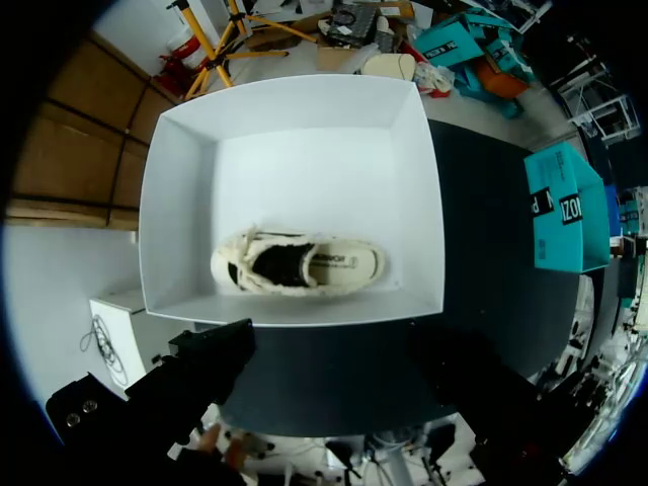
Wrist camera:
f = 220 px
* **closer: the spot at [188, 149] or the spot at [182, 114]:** the spot at [182, 114]
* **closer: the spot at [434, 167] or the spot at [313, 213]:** the spot at [434, 167]
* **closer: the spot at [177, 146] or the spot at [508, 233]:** the spot at [177, 146]
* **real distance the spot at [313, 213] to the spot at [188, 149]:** 26.3 cm
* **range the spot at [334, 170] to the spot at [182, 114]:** 27.3 cm
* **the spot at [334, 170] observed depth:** 34.0 cm
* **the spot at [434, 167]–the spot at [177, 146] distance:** 38.2 cm
